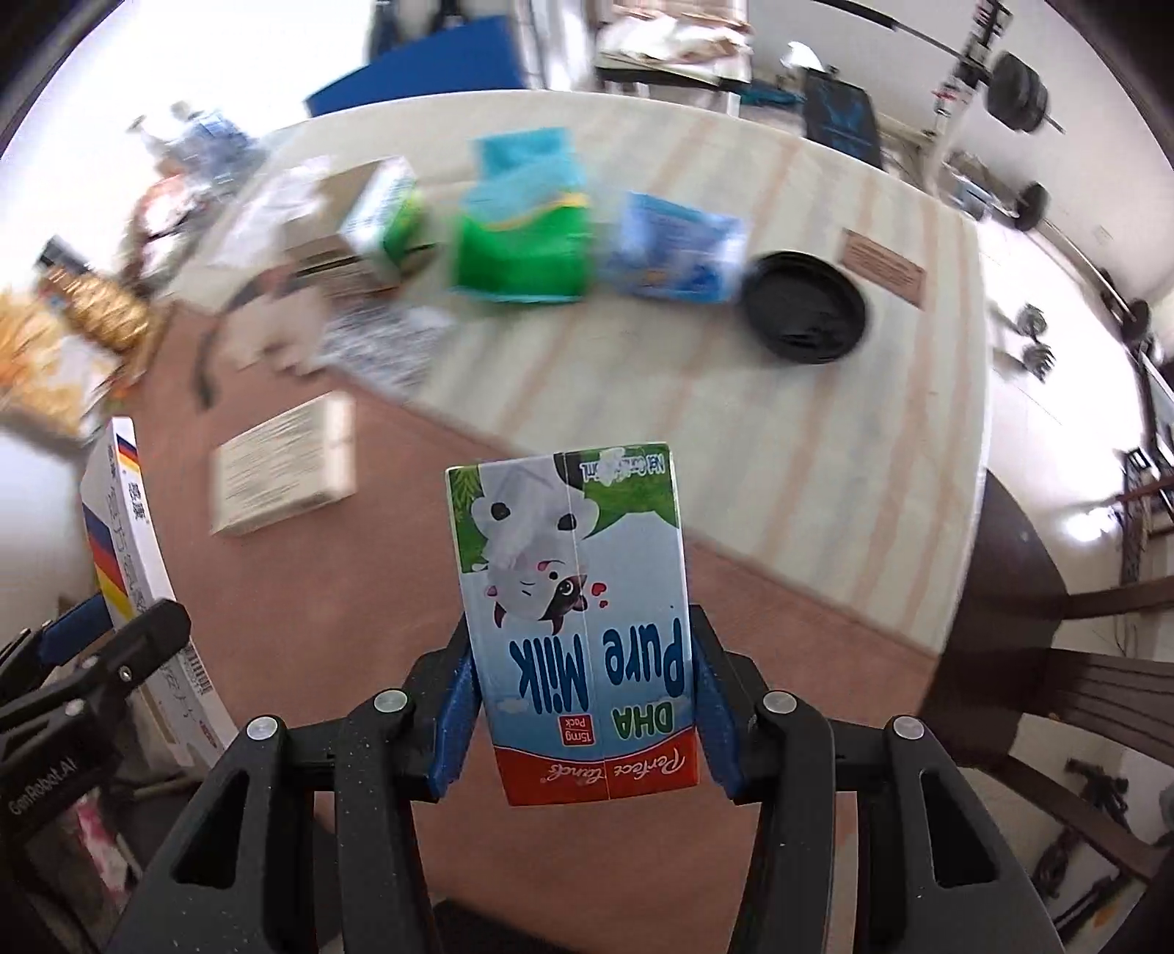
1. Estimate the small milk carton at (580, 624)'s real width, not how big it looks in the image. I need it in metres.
0.048
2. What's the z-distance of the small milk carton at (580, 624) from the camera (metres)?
0.092
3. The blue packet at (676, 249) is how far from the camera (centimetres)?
24.3
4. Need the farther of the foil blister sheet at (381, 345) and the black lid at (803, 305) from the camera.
foil blister sheet
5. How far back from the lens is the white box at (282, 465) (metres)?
0.262
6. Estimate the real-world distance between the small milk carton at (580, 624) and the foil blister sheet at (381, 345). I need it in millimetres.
279
